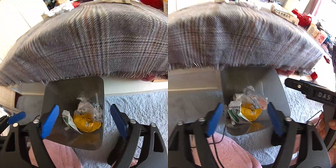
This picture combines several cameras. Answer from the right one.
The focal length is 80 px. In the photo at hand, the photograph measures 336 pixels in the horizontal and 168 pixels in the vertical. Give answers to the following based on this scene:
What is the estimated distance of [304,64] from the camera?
301mm

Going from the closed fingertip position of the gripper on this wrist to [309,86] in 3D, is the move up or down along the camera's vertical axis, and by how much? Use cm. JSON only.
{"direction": "up", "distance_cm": 3.1}

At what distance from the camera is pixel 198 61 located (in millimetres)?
164

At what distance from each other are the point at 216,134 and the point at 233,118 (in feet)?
0.348

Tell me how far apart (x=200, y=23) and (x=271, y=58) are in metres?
0.209

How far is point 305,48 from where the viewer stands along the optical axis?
0.677 feet

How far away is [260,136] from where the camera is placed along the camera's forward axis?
0.365 m

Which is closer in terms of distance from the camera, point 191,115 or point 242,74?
point 242,74

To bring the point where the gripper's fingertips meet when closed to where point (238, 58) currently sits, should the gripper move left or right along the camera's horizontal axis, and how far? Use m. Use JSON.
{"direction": "left", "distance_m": 0.025}

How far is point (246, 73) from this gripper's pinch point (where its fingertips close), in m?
0.128

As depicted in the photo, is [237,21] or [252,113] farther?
[252,113]

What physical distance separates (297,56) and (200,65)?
0.314 m

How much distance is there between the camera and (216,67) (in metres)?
0.200

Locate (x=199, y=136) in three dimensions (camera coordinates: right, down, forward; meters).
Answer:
(-0.041, 0.043, 0.043)

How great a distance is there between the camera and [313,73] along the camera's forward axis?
66.9 centimetres

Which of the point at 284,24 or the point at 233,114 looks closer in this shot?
the point at 284,24

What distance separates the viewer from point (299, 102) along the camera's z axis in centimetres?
55.3

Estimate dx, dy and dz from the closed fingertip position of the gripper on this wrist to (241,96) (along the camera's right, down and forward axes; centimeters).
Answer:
(-3.6, 2.3, 22.0)

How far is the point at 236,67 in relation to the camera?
0.227 m

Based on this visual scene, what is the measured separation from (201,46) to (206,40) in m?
0.020

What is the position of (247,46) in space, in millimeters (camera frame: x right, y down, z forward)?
(-9, -87, 170)

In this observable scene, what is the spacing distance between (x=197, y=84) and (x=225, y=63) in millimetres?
231

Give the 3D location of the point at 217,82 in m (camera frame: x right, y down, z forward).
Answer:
(-0.161, -0.007, 0.345)

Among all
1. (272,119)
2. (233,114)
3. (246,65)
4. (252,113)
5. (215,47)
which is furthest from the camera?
(252,113)

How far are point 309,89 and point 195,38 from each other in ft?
0.716

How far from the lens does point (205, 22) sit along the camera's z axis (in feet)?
0.292

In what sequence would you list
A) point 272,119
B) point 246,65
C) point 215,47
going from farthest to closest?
point 246,65 > point 215,47 > point 272,119
